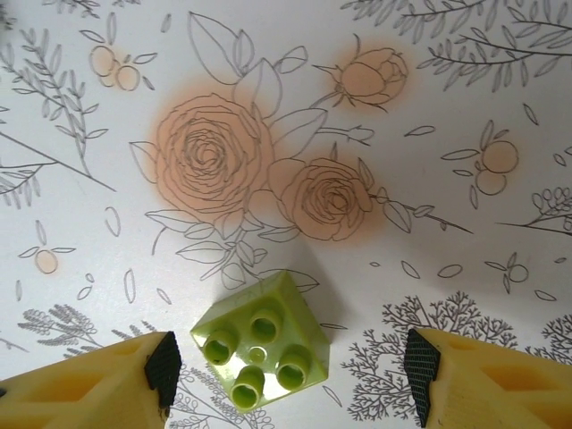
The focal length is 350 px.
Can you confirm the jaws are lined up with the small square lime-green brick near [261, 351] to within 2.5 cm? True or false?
true
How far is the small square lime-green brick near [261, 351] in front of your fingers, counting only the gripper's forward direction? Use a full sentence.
The remaining forward travel before the fingers are even with the small square lime-green brick near [261, 351] is 7 mm.
